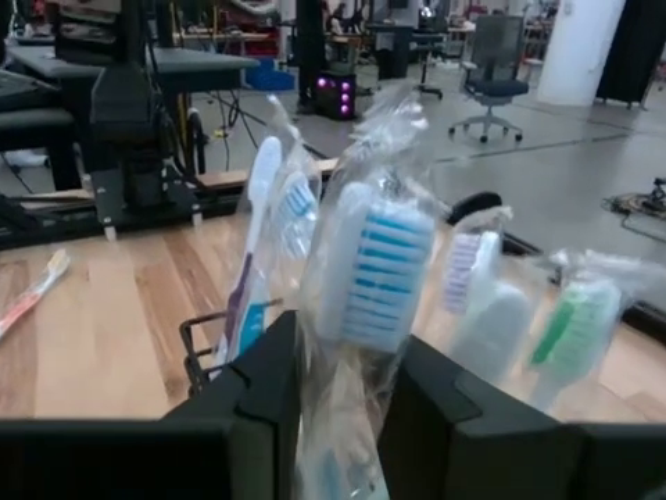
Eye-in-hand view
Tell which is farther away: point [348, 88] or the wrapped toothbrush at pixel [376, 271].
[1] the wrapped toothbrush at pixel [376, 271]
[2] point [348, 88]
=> [2]
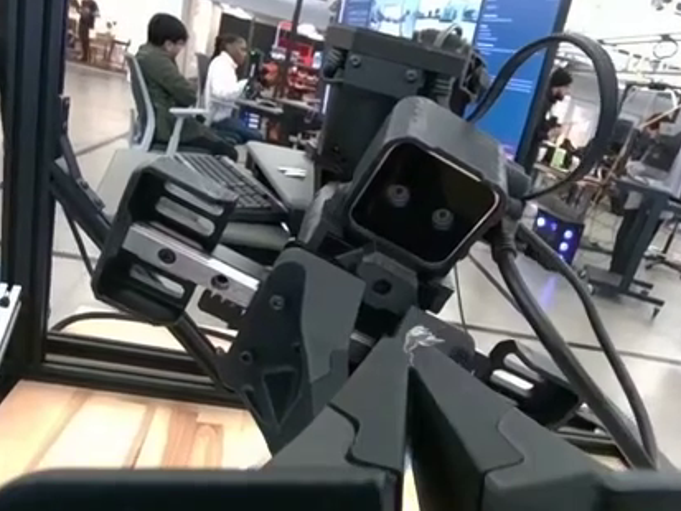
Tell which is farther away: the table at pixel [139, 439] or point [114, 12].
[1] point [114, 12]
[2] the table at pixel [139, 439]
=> [1]
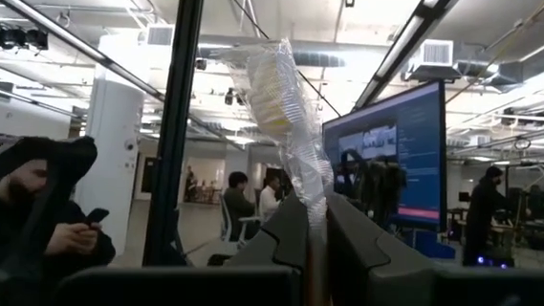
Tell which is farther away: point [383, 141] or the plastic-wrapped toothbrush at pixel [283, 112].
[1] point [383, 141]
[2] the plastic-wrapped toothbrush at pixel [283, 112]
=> [1]
